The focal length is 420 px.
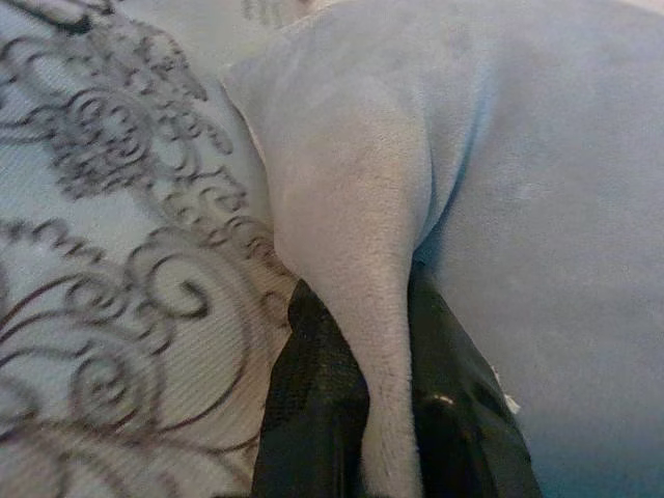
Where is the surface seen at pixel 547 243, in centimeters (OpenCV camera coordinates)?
(4.6, -0.2, 9.3)

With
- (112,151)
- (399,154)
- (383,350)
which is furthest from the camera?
(112,151)

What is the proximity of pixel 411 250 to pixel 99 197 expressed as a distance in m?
0.09

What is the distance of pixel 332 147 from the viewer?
0.09 meters

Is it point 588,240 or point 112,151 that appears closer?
point 588,240

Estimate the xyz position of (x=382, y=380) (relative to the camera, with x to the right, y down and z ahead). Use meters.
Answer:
(0.006, 0.018, 0.060)

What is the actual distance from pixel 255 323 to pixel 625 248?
8.5 centimetres

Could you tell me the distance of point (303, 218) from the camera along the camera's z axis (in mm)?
81

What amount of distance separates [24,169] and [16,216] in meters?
0.02

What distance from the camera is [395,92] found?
0.334ft

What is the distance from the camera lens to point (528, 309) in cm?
8.6

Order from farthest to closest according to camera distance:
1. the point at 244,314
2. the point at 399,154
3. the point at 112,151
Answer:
the point at 112,151, the point at 244,314, the point at 399,154

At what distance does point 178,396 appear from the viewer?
0.288 feet

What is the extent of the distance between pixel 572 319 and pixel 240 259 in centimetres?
8.5

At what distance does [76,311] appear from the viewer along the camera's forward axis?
89 mm

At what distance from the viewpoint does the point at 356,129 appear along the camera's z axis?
88 mm

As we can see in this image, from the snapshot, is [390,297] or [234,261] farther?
[234,261]

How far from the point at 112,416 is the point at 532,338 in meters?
0.08

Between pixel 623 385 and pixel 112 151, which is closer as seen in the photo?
pixel 623 385

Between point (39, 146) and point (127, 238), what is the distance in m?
0.04

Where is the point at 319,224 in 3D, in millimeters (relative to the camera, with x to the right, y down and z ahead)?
(-3, -5, 77)

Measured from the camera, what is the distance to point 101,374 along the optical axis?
0.275 feet

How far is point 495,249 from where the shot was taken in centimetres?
9.4
